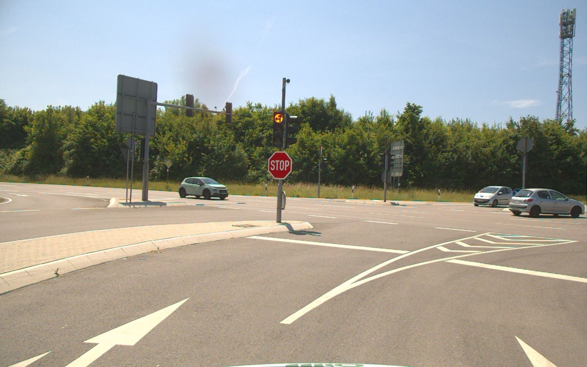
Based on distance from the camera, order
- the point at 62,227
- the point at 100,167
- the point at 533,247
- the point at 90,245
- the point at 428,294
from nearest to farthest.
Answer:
the point at 428,294, the point at 90,245, the point at 533,247, the point at 62,227, the point at 100,167

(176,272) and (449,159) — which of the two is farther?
(449,159)

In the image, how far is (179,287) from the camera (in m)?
7.05

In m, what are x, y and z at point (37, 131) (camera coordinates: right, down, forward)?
(-35.81, -6.40, 67.87)

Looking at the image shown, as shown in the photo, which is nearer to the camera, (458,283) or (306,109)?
(458,283)

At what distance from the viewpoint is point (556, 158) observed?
64.2 meters

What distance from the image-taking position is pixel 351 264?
30.8 ft

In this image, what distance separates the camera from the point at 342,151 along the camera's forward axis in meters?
58.7

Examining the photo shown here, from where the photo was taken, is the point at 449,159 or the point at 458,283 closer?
the point at 458,283

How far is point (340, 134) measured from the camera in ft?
222

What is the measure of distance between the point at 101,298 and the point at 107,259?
8.91ft

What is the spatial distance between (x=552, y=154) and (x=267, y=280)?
64.9m

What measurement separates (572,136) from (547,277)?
65897 mm

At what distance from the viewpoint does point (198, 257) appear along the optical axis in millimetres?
9718

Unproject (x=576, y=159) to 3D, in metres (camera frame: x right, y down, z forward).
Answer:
(36.30, -2.57, 64.48)

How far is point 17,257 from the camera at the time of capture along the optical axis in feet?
27.2

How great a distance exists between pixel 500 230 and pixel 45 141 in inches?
2543

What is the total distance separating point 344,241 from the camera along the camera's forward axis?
1316 cm

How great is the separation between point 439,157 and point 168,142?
3442 centimetres

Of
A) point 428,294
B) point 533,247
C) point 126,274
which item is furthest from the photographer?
point 533,247

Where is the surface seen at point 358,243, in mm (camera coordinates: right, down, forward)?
(1547, 1545, 12709)

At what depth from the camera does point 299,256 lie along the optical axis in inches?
406

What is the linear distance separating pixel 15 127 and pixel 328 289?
82.0m
